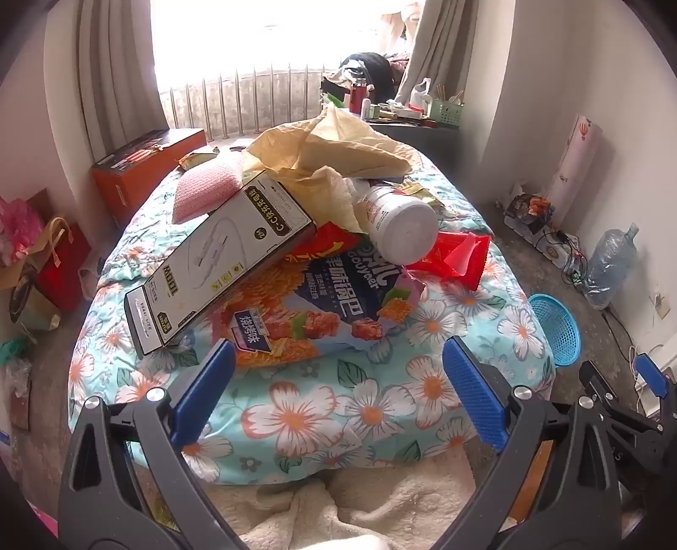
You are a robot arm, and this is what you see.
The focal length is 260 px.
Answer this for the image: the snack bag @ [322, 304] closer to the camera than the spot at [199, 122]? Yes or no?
yes
